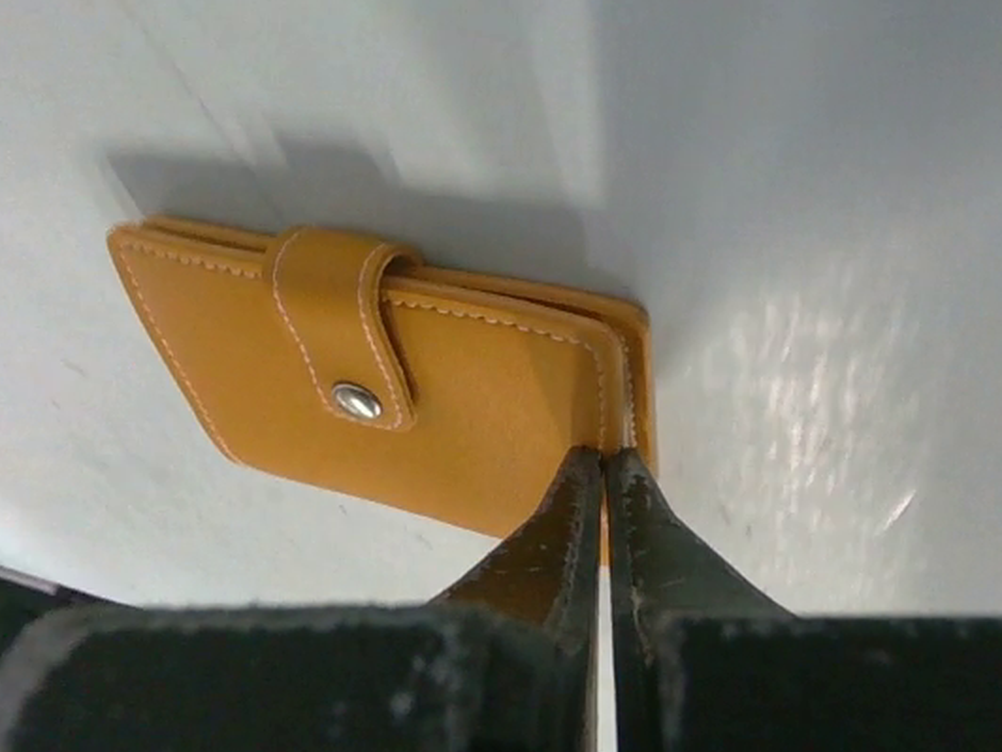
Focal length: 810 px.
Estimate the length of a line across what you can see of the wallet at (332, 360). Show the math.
Real size ≈ 11.0 cm
Edges: (136, 310), (652, 442)
Size in the image = √((652 − 136)² + (442 − 310)²) = 533 px
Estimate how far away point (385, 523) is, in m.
0.243
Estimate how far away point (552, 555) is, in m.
0.091
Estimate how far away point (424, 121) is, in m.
0.118
